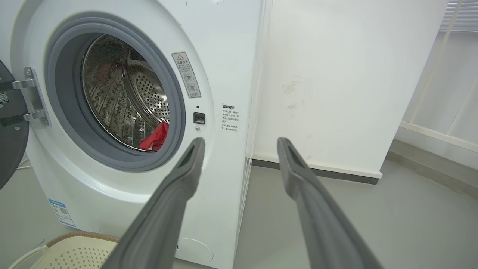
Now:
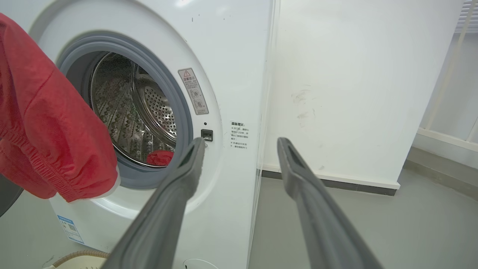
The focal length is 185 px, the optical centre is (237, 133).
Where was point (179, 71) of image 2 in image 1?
[173, 54]
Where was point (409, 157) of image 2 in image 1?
[391, 148]
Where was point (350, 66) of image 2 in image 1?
[340, 59]
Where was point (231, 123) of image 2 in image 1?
[223, 106]
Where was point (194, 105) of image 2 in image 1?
[186, 88]
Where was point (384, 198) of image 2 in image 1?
[367, 187]
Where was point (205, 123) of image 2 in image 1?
[197, 106]
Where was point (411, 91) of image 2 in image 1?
[396, 85]
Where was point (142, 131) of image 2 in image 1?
[134, 118]
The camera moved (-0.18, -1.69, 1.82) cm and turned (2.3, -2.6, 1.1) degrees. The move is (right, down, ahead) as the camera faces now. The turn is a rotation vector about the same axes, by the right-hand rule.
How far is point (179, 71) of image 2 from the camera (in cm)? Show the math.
Same point in image 1: (173, 54)
Lens distortion: small
Corrected for the turn = (173, 54) rotated by (-2.3, 2.6, -1.1) degrees = (182, 65)
Shift in y = 65 - 71 = -6 px, too small to triangulate
Depth ≈ 31.4 cm
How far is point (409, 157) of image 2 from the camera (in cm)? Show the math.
Same point in image 1: (391, 148)
Lens distortion: too large to triangulate
Depth ≈ 118.8 cm
